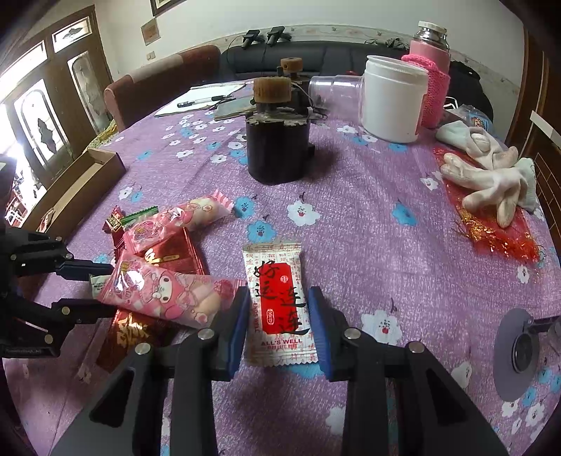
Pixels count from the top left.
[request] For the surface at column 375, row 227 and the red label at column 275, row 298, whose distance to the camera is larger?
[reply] the surface at column 375, row 227
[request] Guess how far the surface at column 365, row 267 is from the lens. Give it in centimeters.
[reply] Somewhere near 13.7 cm.
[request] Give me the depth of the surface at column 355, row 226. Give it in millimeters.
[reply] I'd say 156 mm.
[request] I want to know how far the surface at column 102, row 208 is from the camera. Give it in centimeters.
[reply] That's 21.8 cm.
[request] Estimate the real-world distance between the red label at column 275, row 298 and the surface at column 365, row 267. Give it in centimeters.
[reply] The distance is about 6.5 cm.
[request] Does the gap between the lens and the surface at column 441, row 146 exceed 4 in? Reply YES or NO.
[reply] YES
